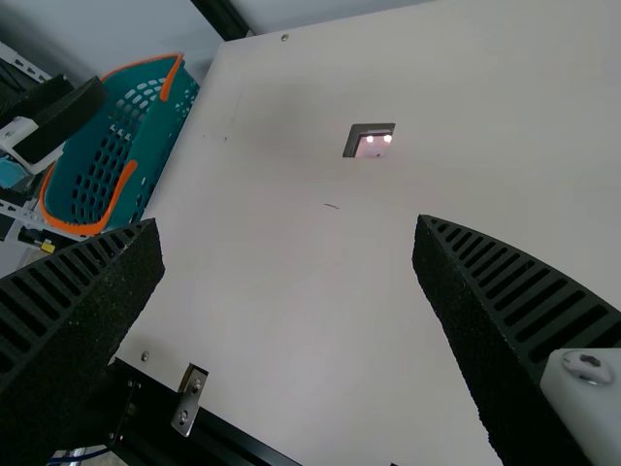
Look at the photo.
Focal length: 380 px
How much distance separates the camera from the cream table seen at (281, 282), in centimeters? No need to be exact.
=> 48 cm.
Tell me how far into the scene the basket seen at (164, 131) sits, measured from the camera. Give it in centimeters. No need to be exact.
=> Looks like 69 cm.
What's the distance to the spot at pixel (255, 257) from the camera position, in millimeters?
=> About 513 mm from the camera.
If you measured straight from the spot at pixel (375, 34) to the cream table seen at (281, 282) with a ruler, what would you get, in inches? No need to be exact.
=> ~15 in
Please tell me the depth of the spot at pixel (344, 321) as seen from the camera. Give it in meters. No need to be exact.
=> 0.42 m, roughly.
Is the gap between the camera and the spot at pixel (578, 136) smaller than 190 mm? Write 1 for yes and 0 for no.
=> 0
